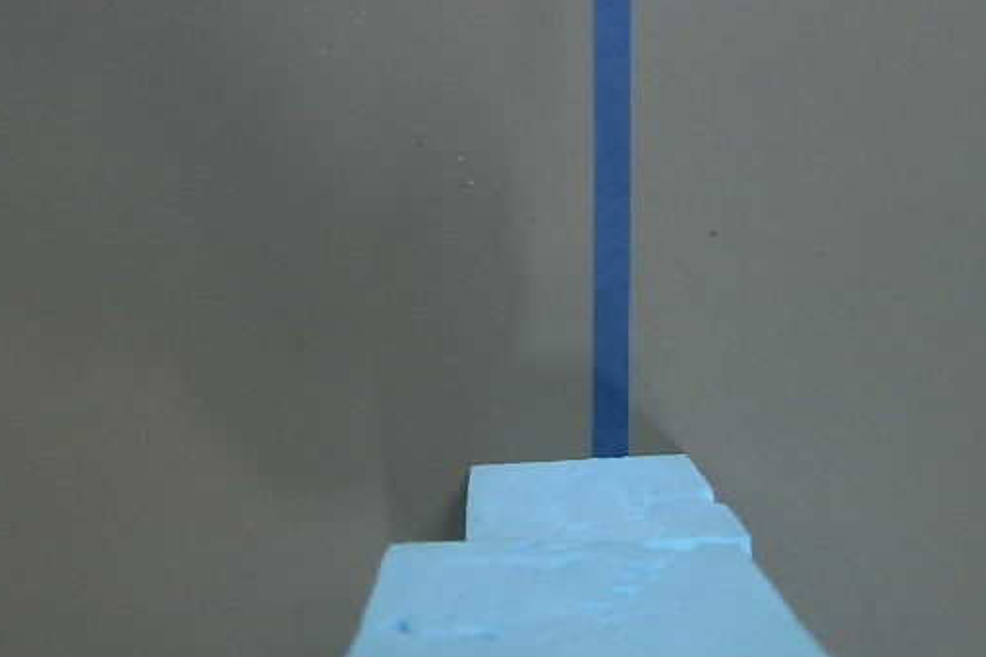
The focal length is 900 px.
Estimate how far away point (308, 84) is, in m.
0.238
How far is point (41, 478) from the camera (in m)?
0.244
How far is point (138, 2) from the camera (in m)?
0.236
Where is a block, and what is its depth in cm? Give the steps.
Position in the image: (644, 499)
Endpoints: (468, 493), (721, 504)
Span in pixels = sqrt((721 - 468)^2 + (504 - 493)^2) = 253 px
Real span: about 6.1 cm
Depth = focal length * real span / span in pixels = 900 * 6.1 / 253 = 21.7 cm
